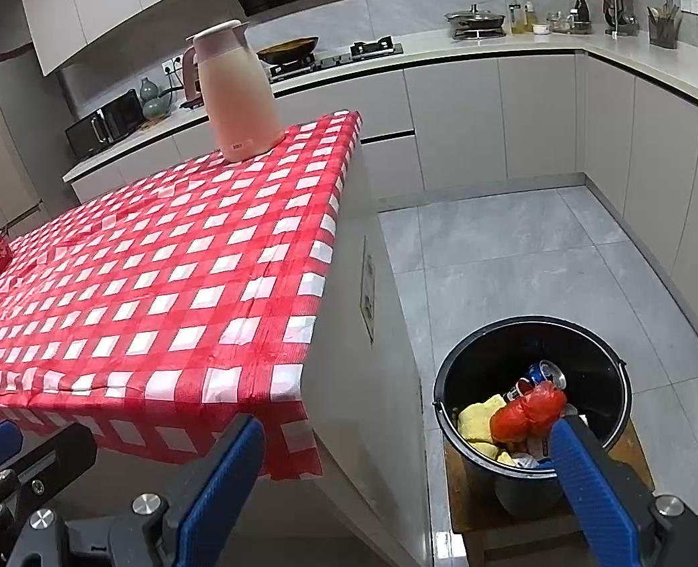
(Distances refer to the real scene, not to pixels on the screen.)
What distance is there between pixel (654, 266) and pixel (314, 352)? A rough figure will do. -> 160 cm
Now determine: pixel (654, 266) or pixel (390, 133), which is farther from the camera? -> pixel (390, 133)
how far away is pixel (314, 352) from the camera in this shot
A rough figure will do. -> 33 cm
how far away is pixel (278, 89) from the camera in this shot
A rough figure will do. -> 179 cm
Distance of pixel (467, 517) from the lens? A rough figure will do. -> 55 cm
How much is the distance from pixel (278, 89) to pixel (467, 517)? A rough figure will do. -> 186 cm
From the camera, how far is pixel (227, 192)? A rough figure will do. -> 62 cm
